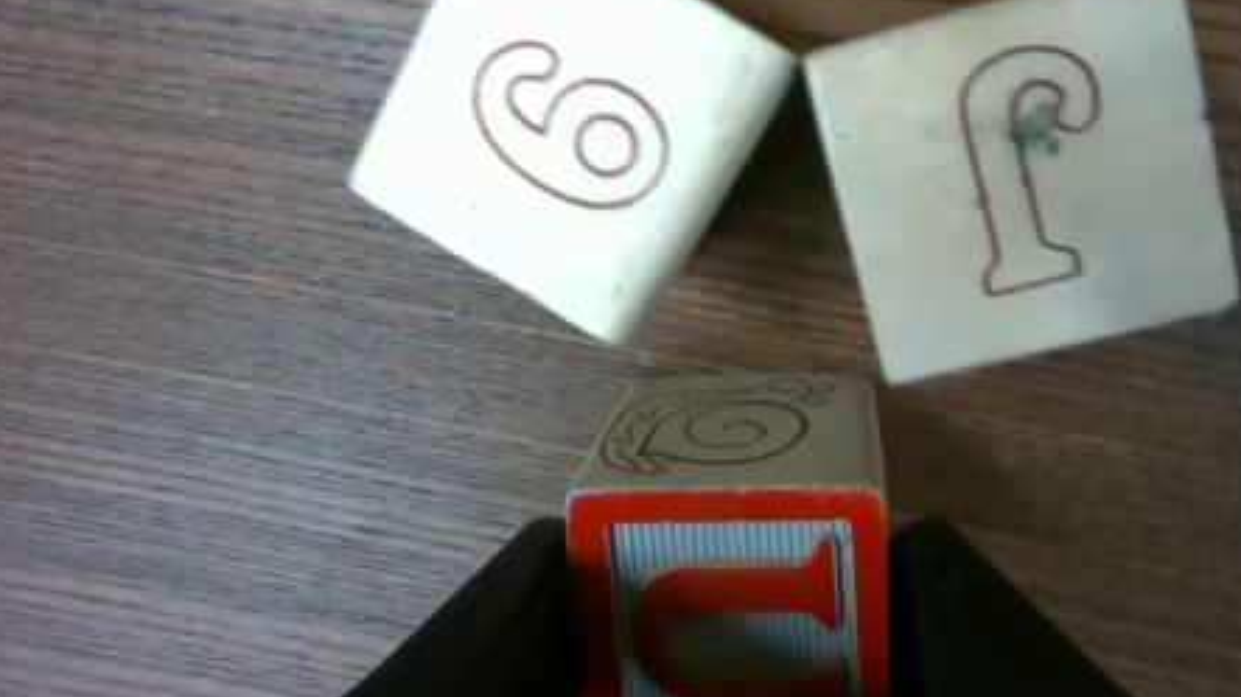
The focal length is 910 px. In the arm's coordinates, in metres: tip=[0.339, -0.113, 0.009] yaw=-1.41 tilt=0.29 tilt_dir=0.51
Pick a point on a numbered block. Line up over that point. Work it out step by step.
Numbered block: at (1015, 132)
Going straight down, the gripper lands at: (738, 566)
Offset right in the image ≈ 0.023 m
Offset up in the image ≈ 0.047 m
Image right, in the arm's axes = (cos(yaw), sin(yaw)) = (cos(-1.41), sin(-1.41)) = (0.160, -0.987)
Image up, in the arm's axes = (-sin(yaw), cos(yaw)) = (0.987, 0.160)
Move = offset right · image right + offset up · image up = 0.023 · (0.160, -0.987) + 0.047 · (0.987, 0.160) = (0.050, -0.015) m
Target = tip + move = (0.339, -0.113) + (0.050, -0.015) = (0.389, -0.128) m
Length of the move = √(0.050² + (-0.015)²) = 0.052 m
Lined up already (within 0.02 m)? 0.052 ≥ 0.02, so no
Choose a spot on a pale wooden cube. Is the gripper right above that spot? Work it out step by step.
Pale wooden cube: at (724, 508)
Going straight down, the gripper lands at: (738, 566)
Offset right in the image ≈ 0.000 m
Offset up in the image ≈ 0.013 m
Image right, in the arm's axes = (cos(yaw), sin(yaw)) = (cos(-1.41), sin(-1.41)) = (0.160, -0.987)
Image up, in the arm's axes = (-sin(yaw), cos(yaw)) = (0.987, 0.160)
Move = offset right · image right + offset up · image up = 0.000 · (0.160, -0.987) + 0.013 · (0.987, 0.160) = (0.013, 0.002) m
Target = tip + move = (0.339, -0.113) + (0.013, 0.002) = (0.352, -0.111) m
Length of the move = √(0.013² + 0.002²) = 0.013 m
Lined up (within 0.02 m)? 0.013 < 0.02, so yes
